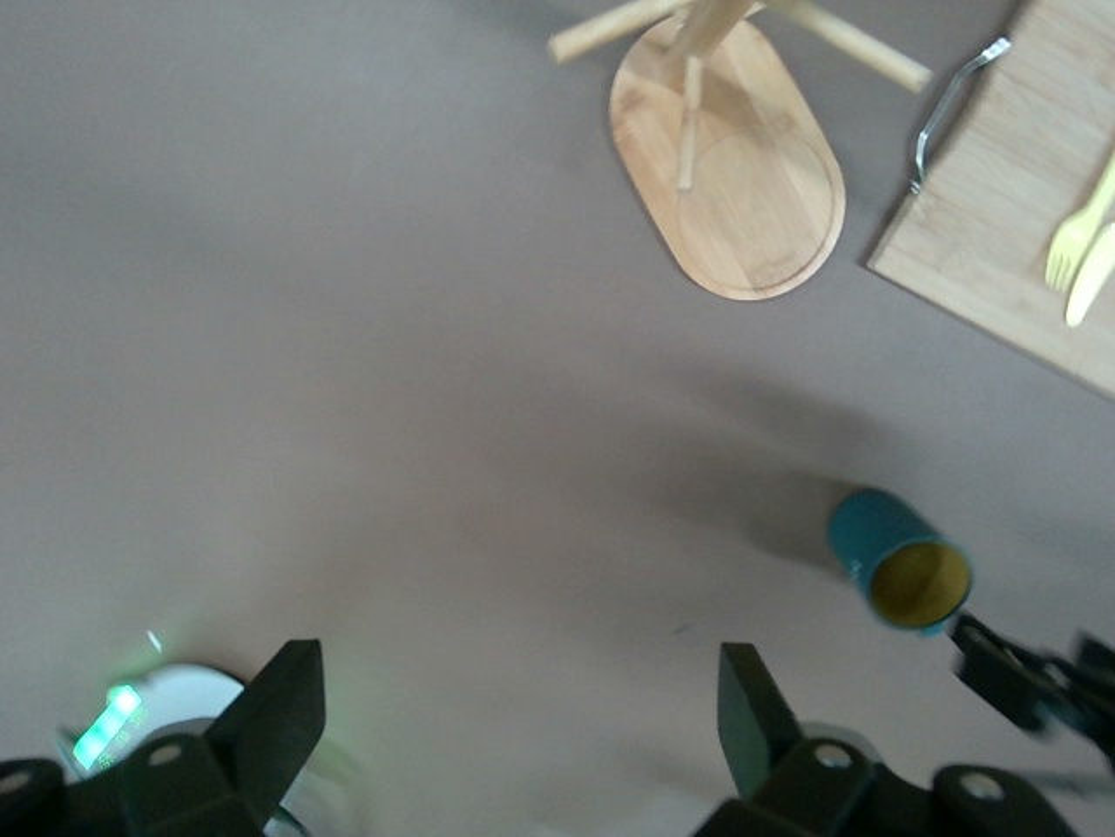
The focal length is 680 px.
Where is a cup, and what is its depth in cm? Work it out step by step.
Pixel: (903, 565)
Edge pixels: (865, 597), (927, 522)
Apparent span = sqrt((927 - 865)^2 + (597 - 522)^2) = 97 px
Actual span: about 7.6 cm
Depth = focal length * actual span / apparent span = 680 * 7.6 / 97 = 53.3 cm
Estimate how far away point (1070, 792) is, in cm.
68.6
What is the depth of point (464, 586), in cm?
63.6
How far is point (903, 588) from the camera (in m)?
0.535
